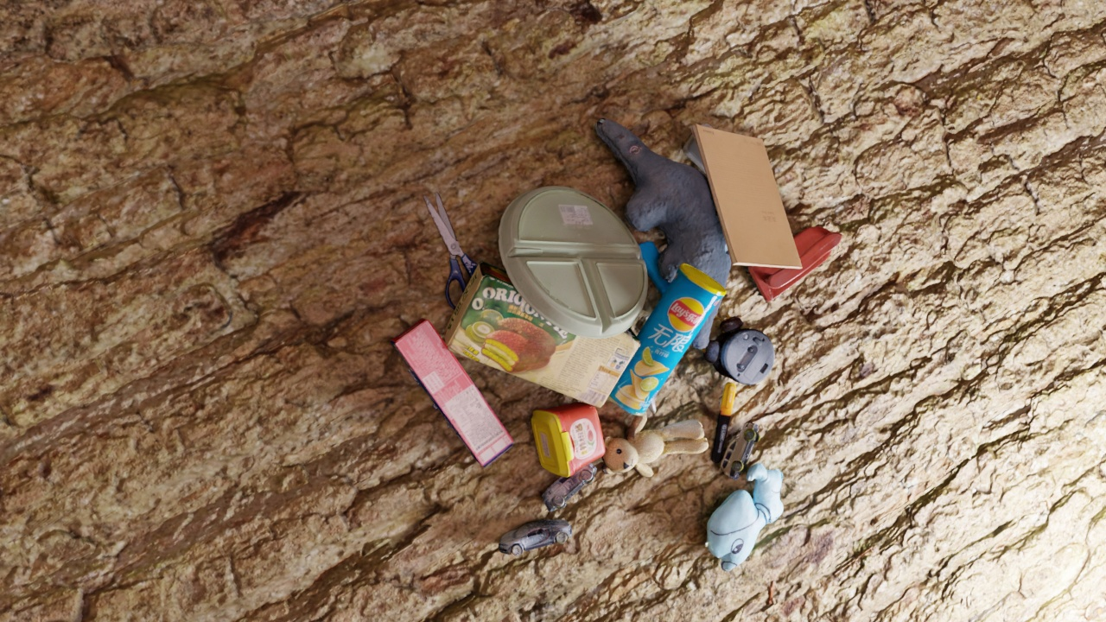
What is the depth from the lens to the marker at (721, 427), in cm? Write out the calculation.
Edge pixels: (731, 381), (715, 463)
Actual span across the view: about 12.7 cm
Span in the image = sqrt((731 - 715)^2 + (463 - 381)^2) = 84 px
Focal length: about 790 px
Distance from the camera = focal length * actual span / span in the image = 790 * 12.7 / 84 = 119.4 cm
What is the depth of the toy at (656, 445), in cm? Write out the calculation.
Edge pixels: (605, 466), (700, 422)
Actual span across the view: about 15.0 cm
Span in the image = sqrt((700 - 605)^2 + (466 - 422)^2) = 105 px
Distance from the camera = focal length * actual span / span in the image = 790 * 15.0 / 105 = 112.9 cm
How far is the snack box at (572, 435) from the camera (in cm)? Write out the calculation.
Edge pixels: (556, 406), (570, 476)
Actual span across the view: about 9.8 cm
Span in the image = sqrt((570 - 556)^2 + (476 - 406)^2) = 71 px
Distance from the camera = focal length * actual span / span in the image = 790 * 9.8 / 71 = 109.0 cm
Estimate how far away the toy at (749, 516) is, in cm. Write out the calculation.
Edge pixels: (780, 470), (714, 556)
Actual span across the view: about 16.3 cm
Span in the image = sqrt((780 - 714)^2 + (556 - 470)^2) = 108 px
Distance from the camera = focal length * actual span / span in the image = 790 * 16.3 / 108 = 119.2 cm
